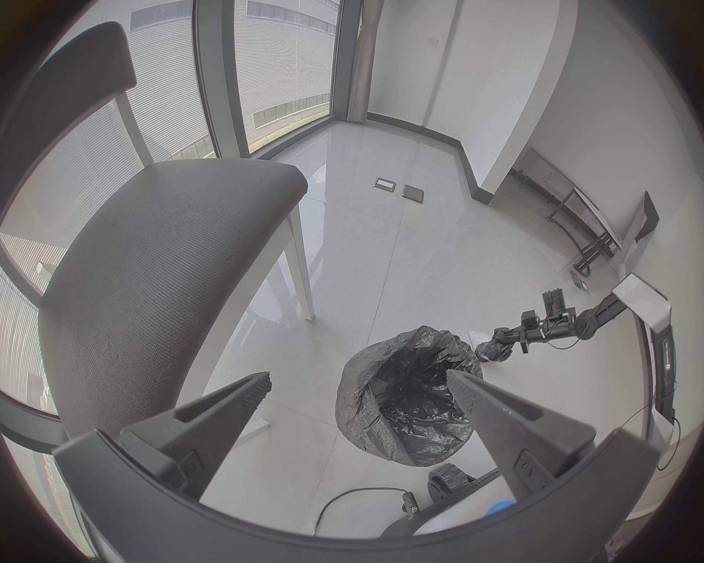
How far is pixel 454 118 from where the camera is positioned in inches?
60.08

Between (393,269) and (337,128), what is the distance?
5.484 feet

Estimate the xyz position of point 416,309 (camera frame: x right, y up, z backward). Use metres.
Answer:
(0.228, -0.095, -0.655)

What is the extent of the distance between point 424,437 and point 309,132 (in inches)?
77.34

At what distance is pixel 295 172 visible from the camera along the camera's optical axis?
213 millimetres

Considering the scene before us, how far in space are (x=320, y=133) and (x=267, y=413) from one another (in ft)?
6.335

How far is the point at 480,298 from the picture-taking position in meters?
0.713

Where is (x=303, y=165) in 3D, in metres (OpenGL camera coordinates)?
(-0.308, 0.736, -1.066)

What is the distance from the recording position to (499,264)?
32.85 inches

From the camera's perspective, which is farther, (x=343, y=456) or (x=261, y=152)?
(x=261, y=152)

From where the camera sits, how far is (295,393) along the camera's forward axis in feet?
1.546

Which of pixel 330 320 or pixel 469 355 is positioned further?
pixel 330 320

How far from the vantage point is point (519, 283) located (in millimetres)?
789

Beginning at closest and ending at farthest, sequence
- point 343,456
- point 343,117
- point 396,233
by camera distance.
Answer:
point 343,456 → point 396,233 → point 343,117

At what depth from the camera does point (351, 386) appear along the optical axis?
0.284 meters

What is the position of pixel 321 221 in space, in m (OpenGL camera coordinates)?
(-0.138, 0.267, -0.813)

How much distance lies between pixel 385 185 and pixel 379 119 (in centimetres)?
152.0

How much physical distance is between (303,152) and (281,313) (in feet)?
3.837

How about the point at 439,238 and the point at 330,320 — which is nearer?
the point at 330,320

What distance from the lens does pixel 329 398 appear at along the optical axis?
47.7 cm

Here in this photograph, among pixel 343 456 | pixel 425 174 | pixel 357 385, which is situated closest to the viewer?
pixel 357 385

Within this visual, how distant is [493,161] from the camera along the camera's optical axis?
2.953ft

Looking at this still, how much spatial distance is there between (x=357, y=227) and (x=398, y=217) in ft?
0.757
